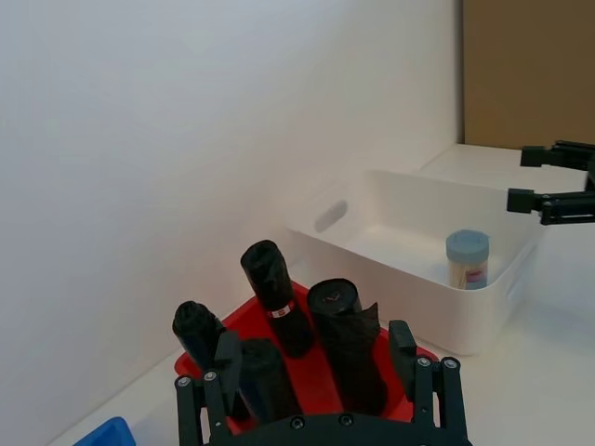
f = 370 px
Estimate the camera's range to the point at (180, 229). [centimeters] Leave out the unit. 49.3
Quick one: depth of the point at (370, 367)? [centimeters] Leave out the unit. 33.3
between the point at (196, 350) and the point at (402, 83) which is further from camera point at (402, 83)
What's the depth to the point at (86, 84)? [centimeters] Leave out the unit. 38.4
What's the depth of the point at (433, 298) in this frame? [centimeters] Leave out the unit. 37.7
How far away from the viewer does the point at (212, 156) sit? [centimeters] Leave out the unit. 49.8
